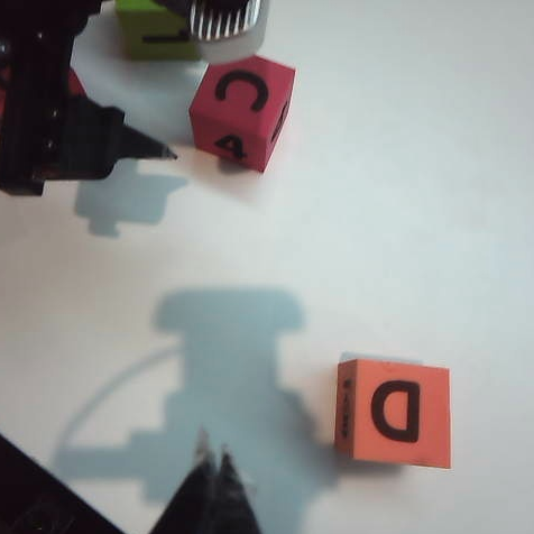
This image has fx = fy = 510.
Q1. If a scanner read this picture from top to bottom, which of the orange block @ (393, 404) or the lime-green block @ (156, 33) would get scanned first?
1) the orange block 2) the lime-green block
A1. 2

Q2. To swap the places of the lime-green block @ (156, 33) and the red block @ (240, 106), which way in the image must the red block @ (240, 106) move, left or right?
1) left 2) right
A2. 1

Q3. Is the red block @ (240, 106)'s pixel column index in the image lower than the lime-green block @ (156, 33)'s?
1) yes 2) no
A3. 2

